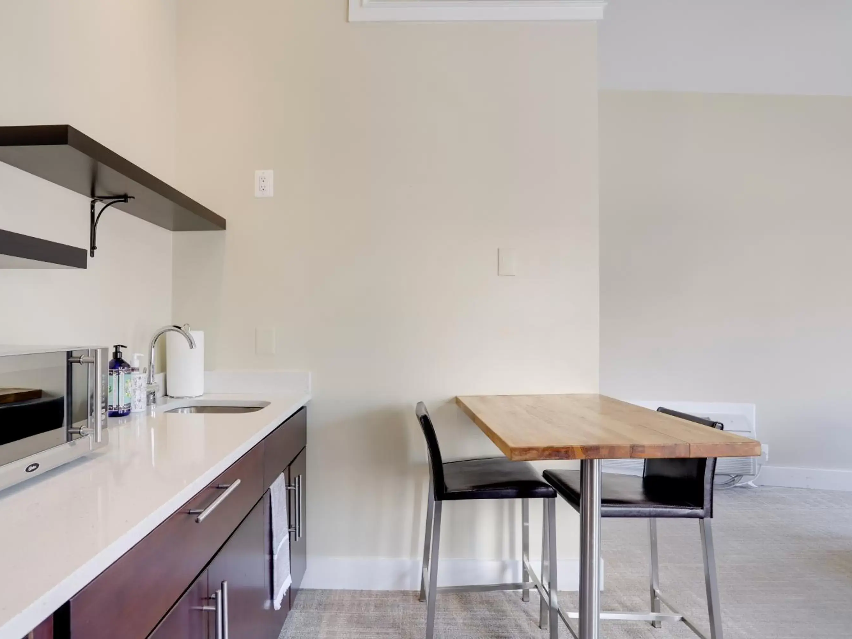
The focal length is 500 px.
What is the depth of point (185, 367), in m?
2.012
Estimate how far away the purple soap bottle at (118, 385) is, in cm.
161.2
